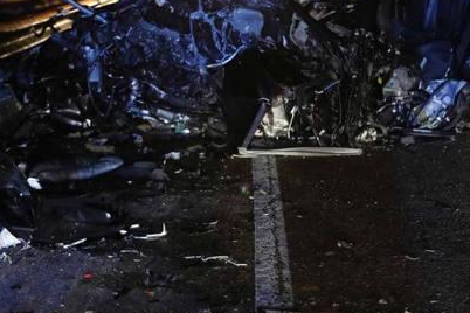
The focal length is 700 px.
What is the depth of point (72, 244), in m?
4.062
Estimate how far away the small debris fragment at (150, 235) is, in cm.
414.1
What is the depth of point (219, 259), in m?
3.862
